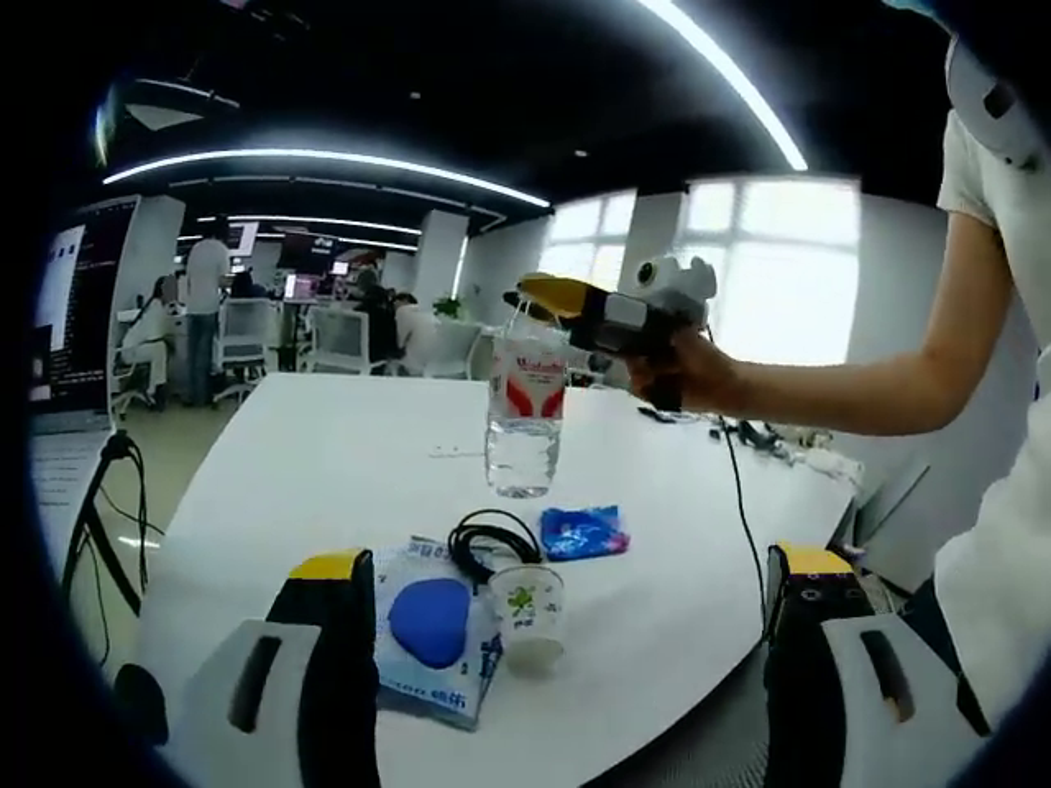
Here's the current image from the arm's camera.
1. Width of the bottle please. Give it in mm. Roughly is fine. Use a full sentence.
The bottle is approximately 53 millimeters in width.
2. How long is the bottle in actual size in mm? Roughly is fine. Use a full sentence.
The real-world length of the bottle comes to approximately 134 millimeters.
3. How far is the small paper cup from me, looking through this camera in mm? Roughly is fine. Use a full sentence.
The distance between the lens and the small paper cup is 276 millimeters.
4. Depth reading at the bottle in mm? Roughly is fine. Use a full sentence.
Measured from the camera, the bottle is 246 millimeters away.
